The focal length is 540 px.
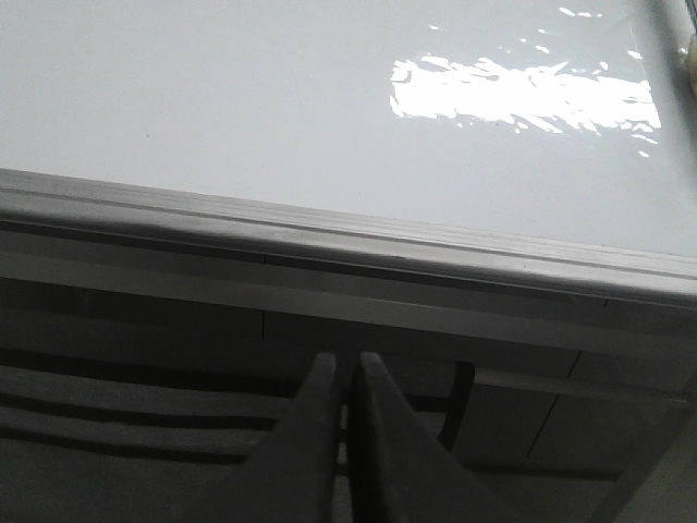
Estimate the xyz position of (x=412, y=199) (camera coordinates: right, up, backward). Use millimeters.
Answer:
(29, 18, -244)

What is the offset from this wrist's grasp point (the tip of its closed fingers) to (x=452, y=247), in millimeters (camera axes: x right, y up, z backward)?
(46, 30, -118)

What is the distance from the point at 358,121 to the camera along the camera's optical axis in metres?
0.250

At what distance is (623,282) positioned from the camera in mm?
233

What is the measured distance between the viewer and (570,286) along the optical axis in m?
0.234

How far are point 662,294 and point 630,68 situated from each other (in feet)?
0.348

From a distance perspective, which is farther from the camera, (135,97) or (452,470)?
(135,97)

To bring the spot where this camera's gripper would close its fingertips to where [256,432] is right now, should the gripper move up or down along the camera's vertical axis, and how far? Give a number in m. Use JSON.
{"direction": "down", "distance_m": 0.105}

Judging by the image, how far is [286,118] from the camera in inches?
9.85

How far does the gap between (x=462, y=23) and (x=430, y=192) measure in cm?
8.4

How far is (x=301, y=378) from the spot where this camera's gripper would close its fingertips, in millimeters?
245

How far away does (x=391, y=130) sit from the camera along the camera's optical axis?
249 mm

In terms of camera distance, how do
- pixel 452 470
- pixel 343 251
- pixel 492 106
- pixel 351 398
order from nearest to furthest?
pixel 452 470 → pixel 351 398 → pixel 343 251 → pixel 492 106

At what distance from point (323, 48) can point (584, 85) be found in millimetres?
123

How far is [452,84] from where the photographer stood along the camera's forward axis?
0.253 metres

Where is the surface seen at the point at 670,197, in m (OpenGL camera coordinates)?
(0.145, 0.019, -0.245)

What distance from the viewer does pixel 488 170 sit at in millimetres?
247

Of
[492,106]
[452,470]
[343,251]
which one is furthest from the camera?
[492,106]

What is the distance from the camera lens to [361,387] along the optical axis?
9.7 centimetres

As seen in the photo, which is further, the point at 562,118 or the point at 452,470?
the point at 562,118

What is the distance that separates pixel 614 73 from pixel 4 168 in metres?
0.281

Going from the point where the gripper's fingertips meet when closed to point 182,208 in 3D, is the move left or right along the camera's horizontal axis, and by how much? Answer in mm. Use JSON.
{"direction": "left", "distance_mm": 72}

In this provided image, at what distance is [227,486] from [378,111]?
0.206 meters

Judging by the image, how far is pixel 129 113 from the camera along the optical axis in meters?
0.250

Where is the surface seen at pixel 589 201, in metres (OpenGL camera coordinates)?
(0.109, 0.018, -0.245)

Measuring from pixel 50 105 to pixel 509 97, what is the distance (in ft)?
0.696
